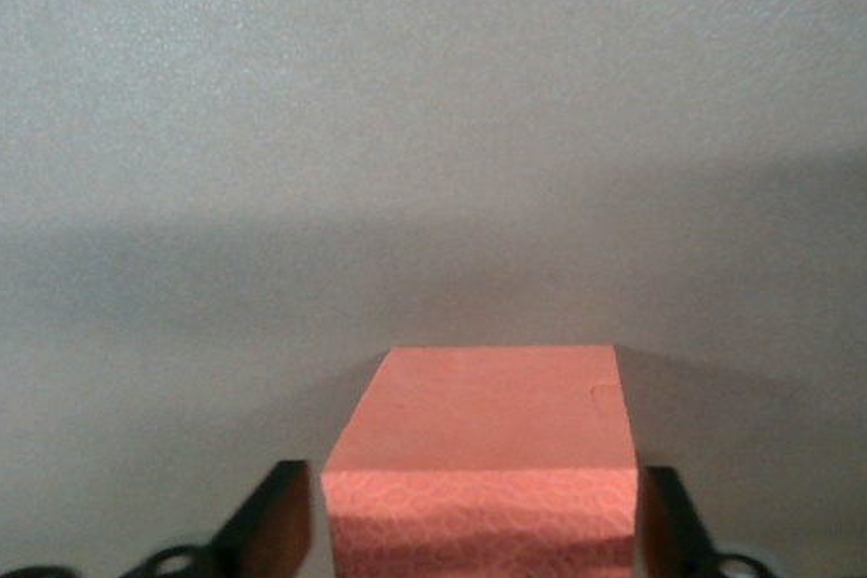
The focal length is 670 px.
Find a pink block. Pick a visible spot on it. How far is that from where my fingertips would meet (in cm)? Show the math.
Where the fingertips would meet: pixel (476, 507), depth: about 16.4 cm
Pink block: pixel (481, 476), depth: about 11.7 cm
Ahead = object depth - fingertip depth = 11.7 - 16.4 = -4.7 cm
Right of the fingertips: about 0.4 cm
Down from the fingertips: about -2.3 cm
Straight-line distance = sqrt(ahead^2 + right^2 + down^2) = sqrt((-4.7)^2 + 0.4^2 + (-2.3)^2) = 5.2 cm
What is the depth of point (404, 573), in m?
0.124
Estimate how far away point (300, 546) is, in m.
0.147
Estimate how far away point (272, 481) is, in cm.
14.0
